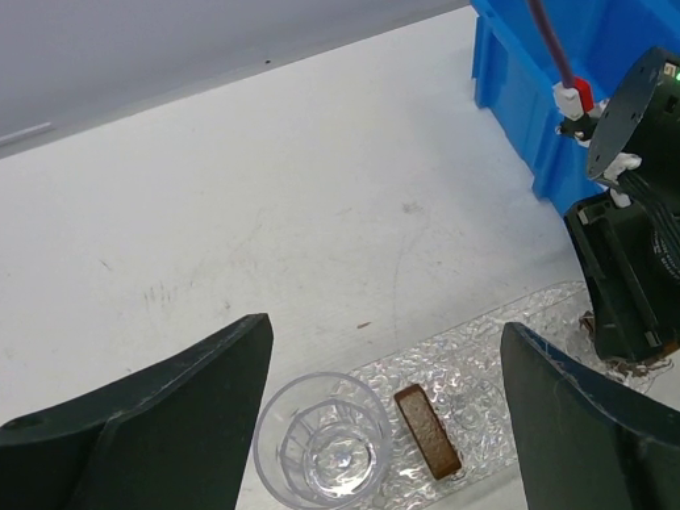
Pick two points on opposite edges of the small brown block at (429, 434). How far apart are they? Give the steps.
Real span: about 5.7 cm
Endpoints: (406, 387), (449, 473)
Apparent span = sqrt((449 - 406)^2 + (473 - 387)^2) = 96 px
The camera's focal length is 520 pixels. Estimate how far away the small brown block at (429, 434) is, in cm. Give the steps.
Depth = focal length * real span / apparent span = 520 * 5.7 / 96 = 30.9 cm
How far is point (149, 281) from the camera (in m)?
0.474
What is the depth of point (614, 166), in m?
0.203
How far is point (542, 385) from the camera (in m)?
0.106
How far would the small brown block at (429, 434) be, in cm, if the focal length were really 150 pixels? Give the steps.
Depth = focal length * real span / apparent span = 150 * 5.7 / 96 = 8.9 cm
